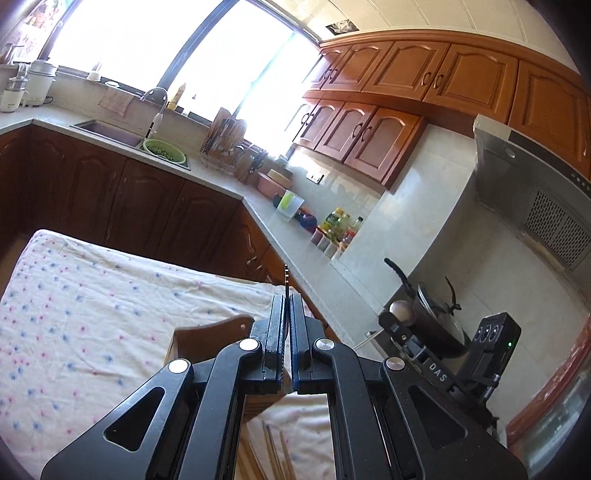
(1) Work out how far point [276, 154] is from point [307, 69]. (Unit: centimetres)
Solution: around 84.1 centimetres
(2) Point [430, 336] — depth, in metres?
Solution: around 0.570 metres
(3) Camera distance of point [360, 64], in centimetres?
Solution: around 106.2 centimetres
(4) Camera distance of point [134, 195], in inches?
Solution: around 39.7 inches
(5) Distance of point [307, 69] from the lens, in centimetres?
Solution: around 153.2 centimetres
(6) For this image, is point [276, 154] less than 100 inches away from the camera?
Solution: yes
